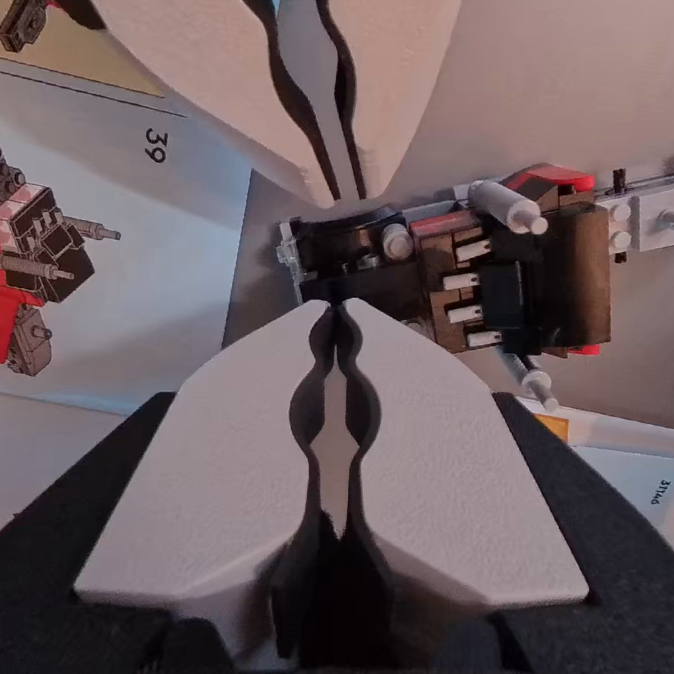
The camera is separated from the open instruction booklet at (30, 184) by 16.7cm.
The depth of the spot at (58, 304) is 18.1cm.
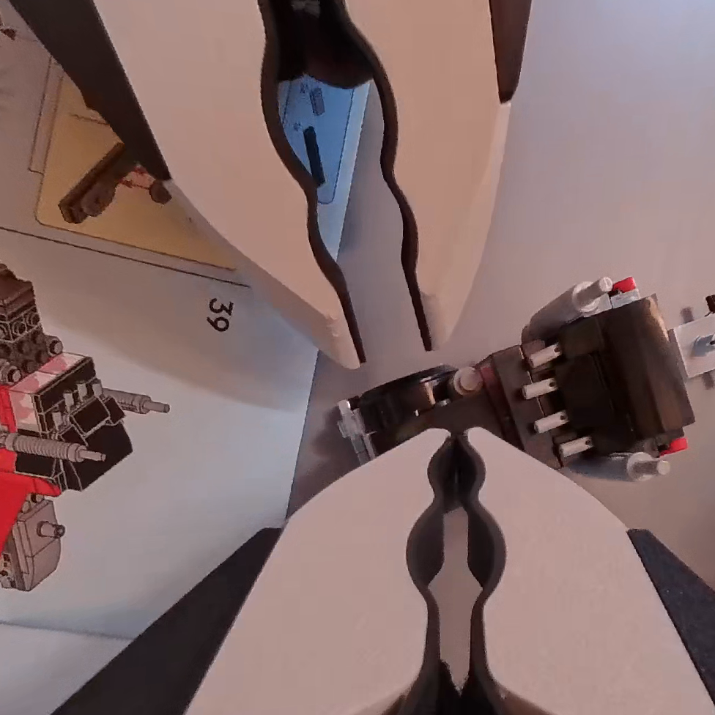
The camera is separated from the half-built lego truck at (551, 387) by 13.6cm.
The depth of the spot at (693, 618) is 6.8cm.
